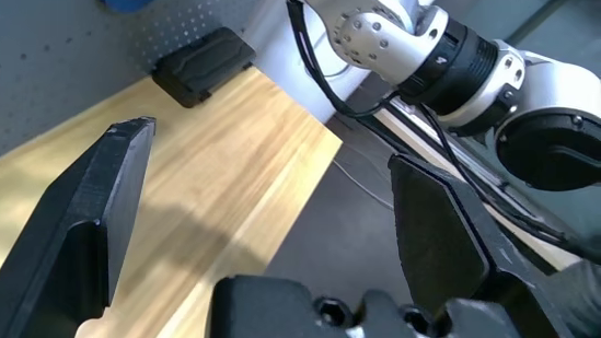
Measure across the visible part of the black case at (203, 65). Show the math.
True size: about 7.8 cm
Edge pixels: (188, 45), (219, 85)
Apparent size = sqrt((219 - 188)^2 + (85 - 45)^2) = 51 px
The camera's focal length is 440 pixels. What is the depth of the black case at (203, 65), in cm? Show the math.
Depth = focal length * true size / apparent size = 440 * 7.8 / 51 = 67.3 cm
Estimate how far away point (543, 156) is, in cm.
32.0
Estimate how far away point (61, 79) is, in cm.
41.3
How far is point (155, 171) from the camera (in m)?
0.517
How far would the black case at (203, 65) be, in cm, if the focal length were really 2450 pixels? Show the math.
Depth = focal length * true size / apparent size = 2450 * 7.8 / 51 = 374.7 cm
